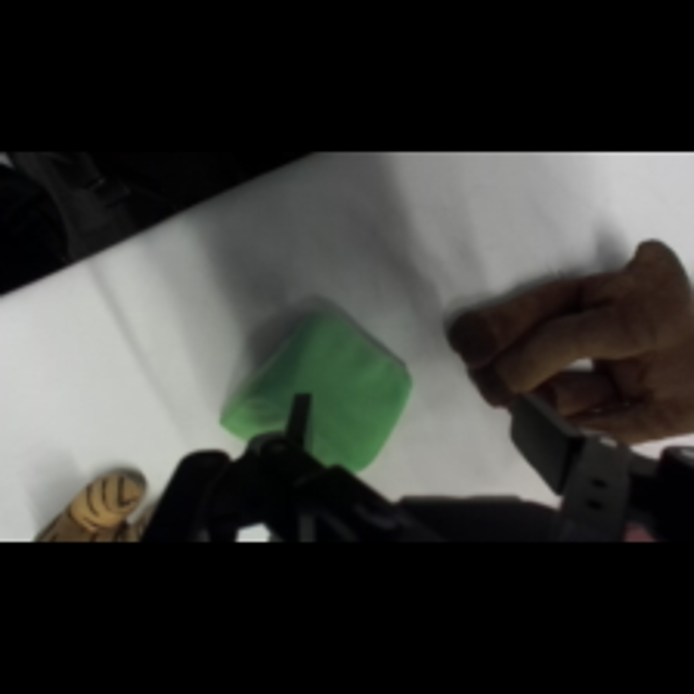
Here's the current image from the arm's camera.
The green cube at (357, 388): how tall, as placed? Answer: 4.7 centimeters
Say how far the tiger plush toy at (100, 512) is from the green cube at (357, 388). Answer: 17.6 centimeters
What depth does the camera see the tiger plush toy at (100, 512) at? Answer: 22.9 centimeters
